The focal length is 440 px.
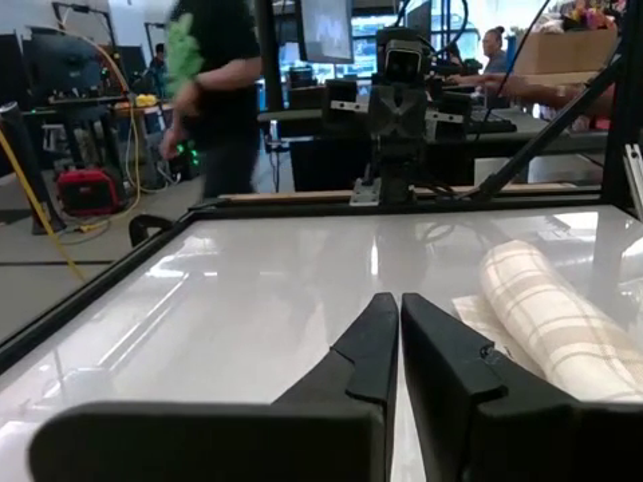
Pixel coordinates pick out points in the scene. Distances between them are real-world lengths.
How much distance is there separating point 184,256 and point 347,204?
29.9cm

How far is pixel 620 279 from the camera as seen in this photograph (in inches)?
17.97

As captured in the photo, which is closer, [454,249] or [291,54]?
[454,249]

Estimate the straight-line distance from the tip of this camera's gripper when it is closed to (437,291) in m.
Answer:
0.40

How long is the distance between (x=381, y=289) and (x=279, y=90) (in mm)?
829

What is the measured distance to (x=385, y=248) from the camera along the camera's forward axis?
2.053ft

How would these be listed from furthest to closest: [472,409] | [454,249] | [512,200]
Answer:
[512,200] → [454,249] → [472,409]

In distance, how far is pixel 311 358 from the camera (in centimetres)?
40.0

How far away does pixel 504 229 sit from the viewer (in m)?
0.65

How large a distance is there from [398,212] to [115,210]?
13.084ft

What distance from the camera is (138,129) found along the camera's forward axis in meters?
4.39

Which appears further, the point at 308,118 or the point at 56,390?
the point at 308,118

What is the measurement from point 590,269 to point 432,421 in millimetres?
509

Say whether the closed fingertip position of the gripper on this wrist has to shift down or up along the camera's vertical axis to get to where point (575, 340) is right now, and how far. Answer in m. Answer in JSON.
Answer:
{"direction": "down", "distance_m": 0.045}

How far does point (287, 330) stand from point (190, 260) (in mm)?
268

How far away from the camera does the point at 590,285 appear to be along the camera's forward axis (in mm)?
454

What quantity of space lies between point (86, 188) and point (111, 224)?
43.4cm

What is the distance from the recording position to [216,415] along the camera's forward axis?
3.6 centimetres

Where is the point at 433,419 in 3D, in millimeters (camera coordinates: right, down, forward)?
(21, 34, 79)

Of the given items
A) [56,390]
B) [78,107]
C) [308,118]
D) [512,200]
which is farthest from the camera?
[78,107]

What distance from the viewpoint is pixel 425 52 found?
0.58 meters

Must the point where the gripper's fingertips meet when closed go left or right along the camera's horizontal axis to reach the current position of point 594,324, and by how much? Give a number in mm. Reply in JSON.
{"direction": "right", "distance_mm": 170}

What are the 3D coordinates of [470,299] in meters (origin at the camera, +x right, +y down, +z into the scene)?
(0.154, 0.060, 0.433)

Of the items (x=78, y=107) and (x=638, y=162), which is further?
(x=78, y=107)

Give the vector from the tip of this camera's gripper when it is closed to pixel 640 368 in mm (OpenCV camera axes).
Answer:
(176, 58, 138)

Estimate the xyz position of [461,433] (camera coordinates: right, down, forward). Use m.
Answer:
(0.021, 0.029, 0.064)

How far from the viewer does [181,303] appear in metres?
0.53
